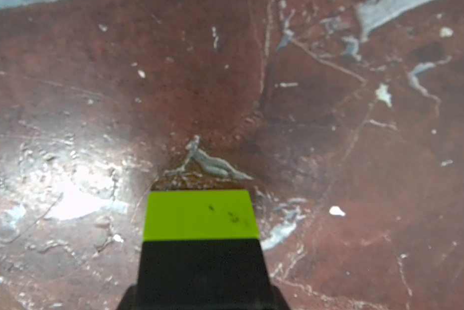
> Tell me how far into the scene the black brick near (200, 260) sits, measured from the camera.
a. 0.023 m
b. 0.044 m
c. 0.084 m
c.
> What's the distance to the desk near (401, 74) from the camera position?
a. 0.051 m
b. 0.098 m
b.
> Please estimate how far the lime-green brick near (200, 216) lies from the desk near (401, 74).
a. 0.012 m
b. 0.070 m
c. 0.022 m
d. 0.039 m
b.
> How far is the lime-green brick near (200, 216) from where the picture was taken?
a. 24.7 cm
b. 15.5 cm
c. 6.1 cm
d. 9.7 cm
d.
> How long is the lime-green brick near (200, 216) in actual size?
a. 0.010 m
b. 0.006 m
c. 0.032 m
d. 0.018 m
c.
